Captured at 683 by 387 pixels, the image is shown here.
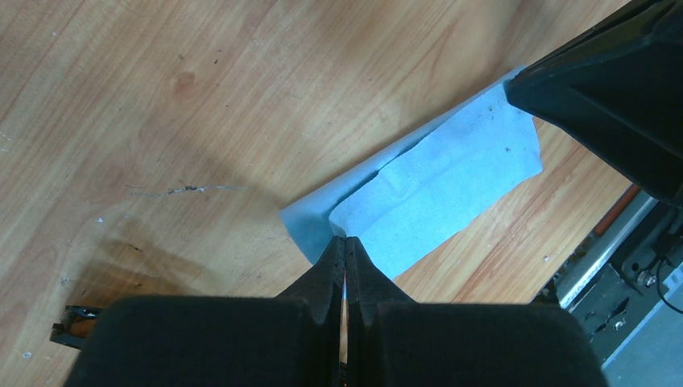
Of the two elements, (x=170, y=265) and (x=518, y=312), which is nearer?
(x=518, y=312)

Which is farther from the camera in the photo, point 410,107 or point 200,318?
point 410,107

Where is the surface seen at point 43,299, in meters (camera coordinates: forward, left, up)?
(0.139, 0.124, -0.042)

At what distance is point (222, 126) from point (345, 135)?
5.3cm

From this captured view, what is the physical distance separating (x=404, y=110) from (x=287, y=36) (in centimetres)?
6.2

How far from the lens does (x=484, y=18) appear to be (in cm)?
16.0

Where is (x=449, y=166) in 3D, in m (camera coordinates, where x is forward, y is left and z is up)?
(0.176, -0.052, 0.015)

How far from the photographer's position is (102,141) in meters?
0.127

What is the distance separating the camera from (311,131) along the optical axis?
15.2cm

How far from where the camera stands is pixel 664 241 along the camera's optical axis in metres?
0.276

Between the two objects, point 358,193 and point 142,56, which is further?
point 358,193

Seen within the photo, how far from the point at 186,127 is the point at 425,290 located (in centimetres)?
15.9

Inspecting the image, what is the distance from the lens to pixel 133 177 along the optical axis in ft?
0.441

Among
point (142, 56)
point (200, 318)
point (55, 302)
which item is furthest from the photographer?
point (55, 302)

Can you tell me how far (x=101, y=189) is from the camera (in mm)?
132

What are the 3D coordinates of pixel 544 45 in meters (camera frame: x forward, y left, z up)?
(0.177, -0.101, 0.078)

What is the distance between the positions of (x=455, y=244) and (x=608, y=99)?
10.9 centimetres

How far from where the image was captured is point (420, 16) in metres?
0.150

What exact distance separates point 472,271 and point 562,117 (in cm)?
11.0

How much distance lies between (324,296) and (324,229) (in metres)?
0.081

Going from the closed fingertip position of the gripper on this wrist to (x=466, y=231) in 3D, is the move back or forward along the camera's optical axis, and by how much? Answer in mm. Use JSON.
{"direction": "forward", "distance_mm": 57}

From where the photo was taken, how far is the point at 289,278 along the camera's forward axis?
0.176 m

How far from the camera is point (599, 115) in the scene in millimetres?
133

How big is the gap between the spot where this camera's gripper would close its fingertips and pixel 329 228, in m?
0.016

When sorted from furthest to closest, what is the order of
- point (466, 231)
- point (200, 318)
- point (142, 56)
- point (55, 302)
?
point (466, 231) > point (55, 302) > point (142, 56) > point (200, 318)

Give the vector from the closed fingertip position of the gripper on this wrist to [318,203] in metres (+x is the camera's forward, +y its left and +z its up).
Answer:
(0.010, 0.013, 0.016)

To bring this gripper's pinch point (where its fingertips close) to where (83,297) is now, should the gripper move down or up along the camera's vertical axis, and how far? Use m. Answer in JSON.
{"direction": "down", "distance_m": 0.024}
